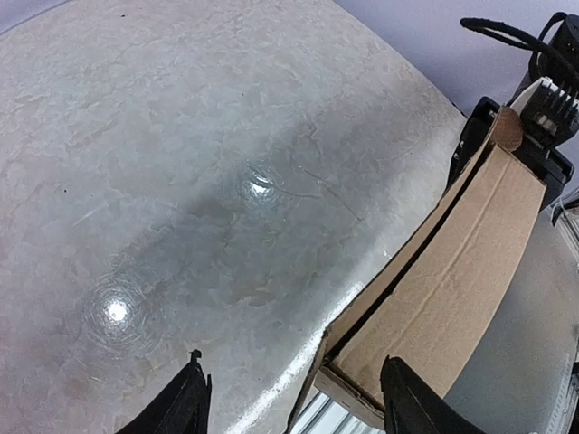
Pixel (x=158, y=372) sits ten inches from the camera.
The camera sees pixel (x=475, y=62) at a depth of twenty-two inches.
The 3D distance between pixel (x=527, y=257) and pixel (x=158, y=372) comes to twenty-five inches.
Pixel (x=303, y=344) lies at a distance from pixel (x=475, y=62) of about twenty-six inches.
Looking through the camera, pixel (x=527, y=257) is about twenty inches away.
